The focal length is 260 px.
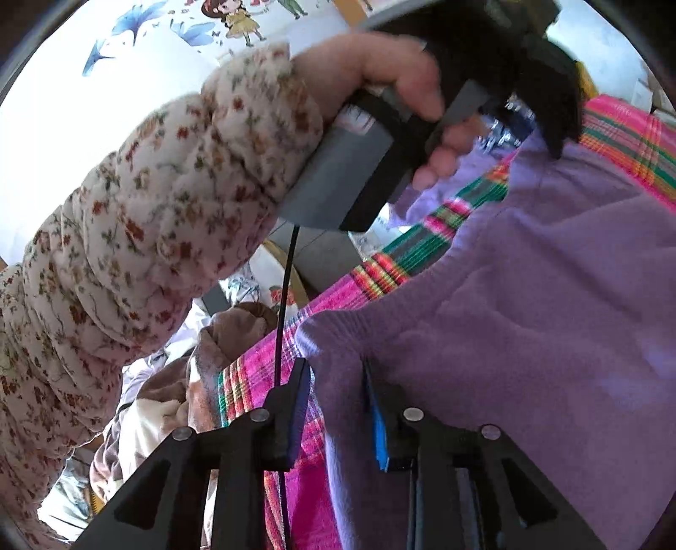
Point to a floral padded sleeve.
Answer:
(168,190)

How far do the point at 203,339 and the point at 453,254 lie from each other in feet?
1.97

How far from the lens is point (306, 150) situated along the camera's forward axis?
0.08 metres

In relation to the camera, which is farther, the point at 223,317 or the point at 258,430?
the point at 223,317

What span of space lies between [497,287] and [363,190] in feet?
0.29

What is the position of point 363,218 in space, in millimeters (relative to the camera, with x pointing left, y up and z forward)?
(-12, 34, 107)

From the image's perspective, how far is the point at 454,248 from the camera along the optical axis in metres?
0.14

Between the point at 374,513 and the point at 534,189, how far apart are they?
0.21 meters

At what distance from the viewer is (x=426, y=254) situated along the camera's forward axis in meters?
0.16

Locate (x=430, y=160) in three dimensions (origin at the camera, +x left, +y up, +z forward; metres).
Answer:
(-0.044, 0.063, 0.102)

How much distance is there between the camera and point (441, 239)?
6.31 inches

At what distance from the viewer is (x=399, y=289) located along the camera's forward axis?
136mm

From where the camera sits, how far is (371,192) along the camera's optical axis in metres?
0.10

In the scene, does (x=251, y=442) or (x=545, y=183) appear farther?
(x=545, y=183)

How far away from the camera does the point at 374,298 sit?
0.535 ft

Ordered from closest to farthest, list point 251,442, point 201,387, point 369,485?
point 251,442 < point 369,485 < point 201,387

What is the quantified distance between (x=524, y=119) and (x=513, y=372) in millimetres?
207

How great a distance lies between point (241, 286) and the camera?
0.77 metres
